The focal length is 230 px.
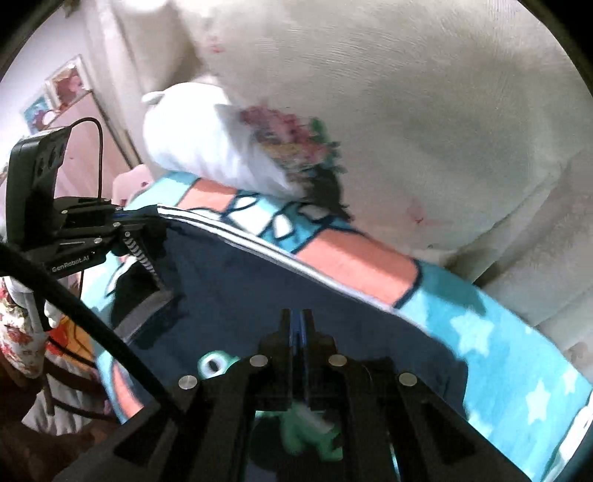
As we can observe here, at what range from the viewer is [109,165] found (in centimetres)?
123.1

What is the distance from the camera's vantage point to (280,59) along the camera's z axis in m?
0.12

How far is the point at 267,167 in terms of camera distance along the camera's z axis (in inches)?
11.97

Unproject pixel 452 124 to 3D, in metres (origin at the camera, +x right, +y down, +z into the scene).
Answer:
(0.088, -0.072, 0.087)

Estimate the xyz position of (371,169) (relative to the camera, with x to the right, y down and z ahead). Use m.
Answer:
(0.060, -0.064, 0.159)

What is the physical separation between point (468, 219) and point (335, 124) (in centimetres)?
13.6

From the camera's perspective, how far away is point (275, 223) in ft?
1.01

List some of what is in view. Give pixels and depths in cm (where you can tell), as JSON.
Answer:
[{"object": "pants", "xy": [237, 289], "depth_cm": 24.9}, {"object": "wall", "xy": [38, 66]}]

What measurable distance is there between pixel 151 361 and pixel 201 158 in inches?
12.02

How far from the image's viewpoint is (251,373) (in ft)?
0.23

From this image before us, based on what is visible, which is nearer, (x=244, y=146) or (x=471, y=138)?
(x=471, y=138)

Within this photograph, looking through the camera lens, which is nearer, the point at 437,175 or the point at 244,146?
the point at 437,175

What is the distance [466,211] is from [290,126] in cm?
16.3

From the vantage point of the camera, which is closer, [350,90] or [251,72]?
[350,90]

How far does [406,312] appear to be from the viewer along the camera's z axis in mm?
206

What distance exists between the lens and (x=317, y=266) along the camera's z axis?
0.841ft

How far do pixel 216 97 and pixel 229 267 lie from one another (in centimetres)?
26.9

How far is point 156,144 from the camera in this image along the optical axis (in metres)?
0.37
